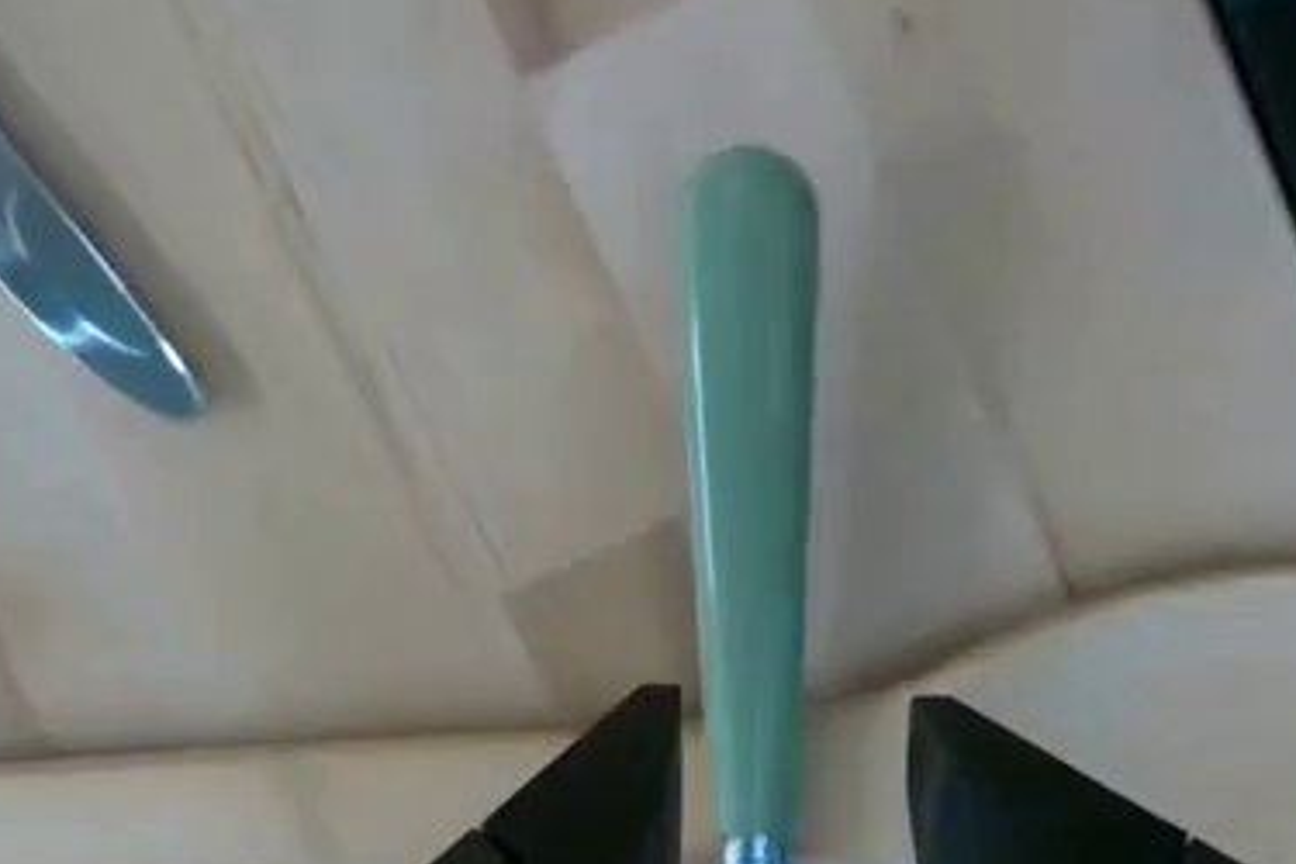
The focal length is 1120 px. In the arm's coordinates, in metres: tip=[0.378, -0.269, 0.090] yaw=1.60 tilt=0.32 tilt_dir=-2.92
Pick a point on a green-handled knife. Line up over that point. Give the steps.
Green-handled knife: at (748, 523)
Going straight down, the gripper lands at: (783, 682)
Error right in the picture: about -0.005 m
Error up in the picture: about 0.023 m
Picture right, in the arm's axes = (cos(yaw), sin(yaw)) = (cos(1.60), sin(1.60)) = (-0.029, 1.000)
Picture up, in the arm's axes = (-sin(yaw), cos(yaw)) = (-1.000, -0.029)
Move = error right * picture right + error up * picture up = -0.005 * (-0.029, 1.000) + 0.023 * (-1.000, -0.029) = (-0.023, -0.006) m
Goal = tip + move = (0.378, -0.269) + (-0.023, -0.006) = (0.355, -0.275) m
Distance to move = sqrt((-0.023)^2 + (-0.006)^2) = 0.024 m
Already lined up (within 0.02 m)? 0.024 >= 0.02, so no
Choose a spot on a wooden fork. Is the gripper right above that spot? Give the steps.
Wooden fork: at (1235, 713)
Going straight down, the gripper lands at: (783, 682)
Error right in the picture: about 0.070 m
Error up in the picture: about -0.006 m
Picture right, in the arm's axes = (cos(yaw), sin(yaw)) = (cos(1.60), sin(1.60)) = (-0.029, 1.000)
Picture up, in the arm's axes = (-sin(yaw), cos(yaw)) = (-1.000, -0.029)
Move = error right * picture right + error up * picture up = 0.070 * (-0.029, 1.000) + (-0.006) * (-1.000, -0.029) = (0.004, 0.070) m
Goal = tip + move = (0.378, -0.269) + (0.004, 0.070) = (0.382, -0.199) m
Distance to move = sqrt(0.004^2 + 0.070^2) = 0.070 m
Lined up (within 0.02 m)? 0.070 >= 0.02, so no
